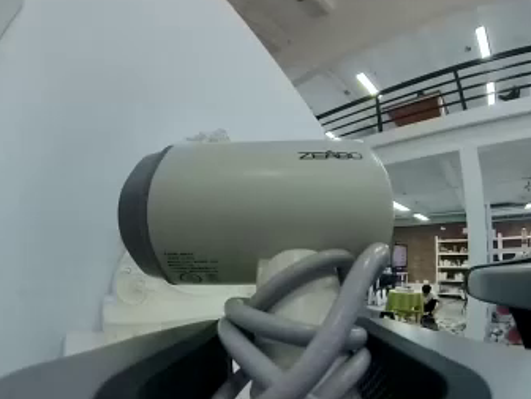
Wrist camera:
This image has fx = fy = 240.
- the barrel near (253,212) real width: 5.7 centimetres
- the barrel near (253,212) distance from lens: 9.7 centimetres
